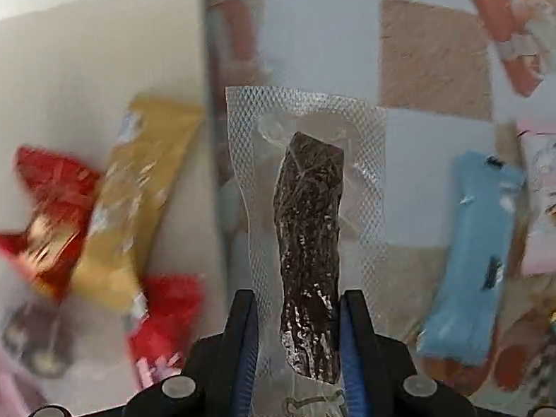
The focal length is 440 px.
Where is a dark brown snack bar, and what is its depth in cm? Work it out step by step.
Position in the image: (309, 186)
Edge pixels: (279, 257), (338, 258)
Size in pixels = √((338 - 279)² + (258 - 257)²) = 59 px
Actual size ≈ 1.6 cm
Depth = focal length · actual size / size in pixels = 440 · 1.6 / 59 = 11.9 cm
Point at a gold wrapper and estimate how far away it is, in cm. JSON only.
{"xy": [144, 164], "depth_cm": 18.1}
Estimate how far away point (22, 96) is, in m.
0.193
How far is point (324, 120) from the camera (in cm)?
12.5
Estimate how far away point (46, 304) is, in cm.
16.9
